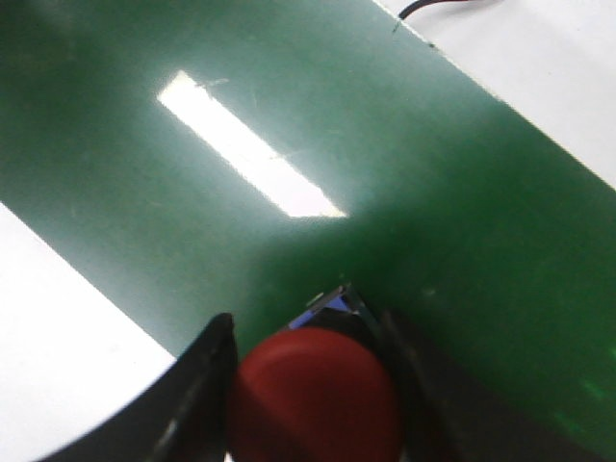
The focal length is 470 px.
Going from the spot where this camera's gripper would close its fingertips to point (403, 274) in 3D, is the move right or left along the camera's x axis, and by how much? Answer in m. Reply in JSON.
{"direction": "right", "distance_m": 0.032}

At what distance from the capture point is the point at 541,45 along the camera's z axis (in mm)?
239

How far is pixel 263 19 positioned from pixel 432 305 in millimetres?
122

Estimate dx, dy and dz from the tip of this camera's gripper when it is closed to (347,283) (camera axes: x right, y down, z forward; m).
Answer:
(0.012, -0.009, 0.055)

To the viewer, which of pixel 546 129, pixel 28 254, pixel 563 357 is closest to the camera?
pixel 563 357

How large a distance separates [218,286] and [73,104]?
89 mm

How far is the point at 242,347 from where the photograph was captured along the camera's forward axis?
0.17 metres

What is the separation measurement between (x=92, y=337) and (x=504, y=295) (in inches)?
8.12

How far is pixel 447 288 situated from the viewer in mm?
168

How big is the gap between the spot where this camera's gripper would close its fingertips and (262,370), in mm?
28

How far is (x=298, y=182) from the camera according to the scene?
17.4 centimetres

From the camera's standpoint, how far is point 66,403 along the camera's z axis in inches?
10.03

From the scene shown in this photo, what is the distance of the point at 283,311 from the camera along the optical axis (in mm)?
174

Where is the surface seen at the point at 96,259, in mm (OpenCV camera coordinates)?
(-79, 15, 181)

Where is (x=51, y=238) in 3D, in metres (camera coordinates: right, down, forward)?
(-0.097, 0.007, 0.183)

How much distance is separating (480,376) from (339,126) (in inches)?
4.01

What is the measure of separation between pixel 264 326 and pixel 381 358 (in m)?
0.07

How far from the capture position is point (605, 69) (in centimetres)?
23.7

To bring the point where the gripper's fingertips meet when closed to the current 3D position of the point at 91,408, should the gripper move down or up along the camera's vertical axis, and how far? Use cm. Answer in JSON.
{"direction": "down", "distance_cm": 6.8}

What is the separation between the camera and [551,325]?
0.542 feet

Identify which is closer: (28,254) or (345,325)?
(345,325)

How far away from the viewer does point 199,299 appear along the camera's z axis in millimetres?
178

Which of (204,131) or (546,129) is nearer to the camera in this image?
(204,131)

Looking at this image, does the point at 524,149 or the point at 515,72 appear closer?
the point at 524,149

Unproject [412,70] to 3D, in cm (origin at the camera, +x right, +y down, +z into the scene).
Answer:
(3.9, -5.4, 17.1)

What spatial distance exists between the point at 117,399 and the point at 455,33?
0.26 metres

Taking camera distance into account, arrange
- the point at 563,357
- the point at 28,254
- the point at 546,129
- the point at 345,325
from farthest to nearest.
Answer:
the point at 28,254 > the point at 546,129 > the point at 563,357 > the point at 345,325
